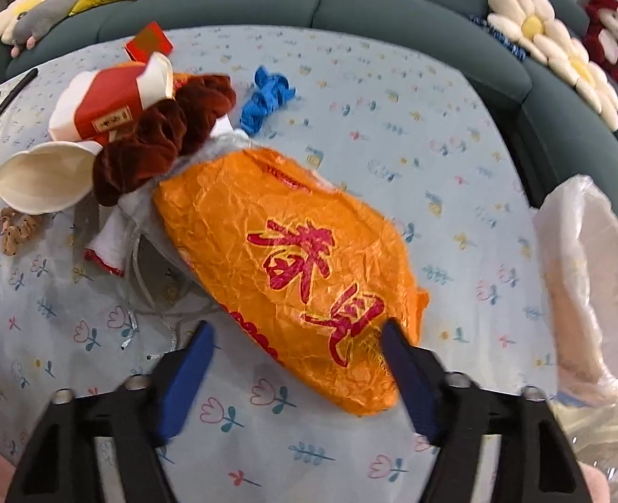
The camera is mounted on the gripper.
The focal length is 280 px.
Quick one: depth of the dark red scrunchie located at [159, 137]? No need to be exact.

105 millimetres

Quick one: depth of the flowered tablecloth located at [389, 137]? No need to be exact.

228 millimetres

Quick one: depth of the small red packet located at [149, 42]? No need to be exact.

235 millimetres

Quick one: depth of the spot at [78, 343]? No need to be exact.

128 millimetres

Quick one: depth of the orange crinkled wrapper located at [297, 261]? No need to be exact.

113 millimetres

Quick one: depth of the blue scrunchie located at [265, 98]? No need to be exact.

210 millimetres

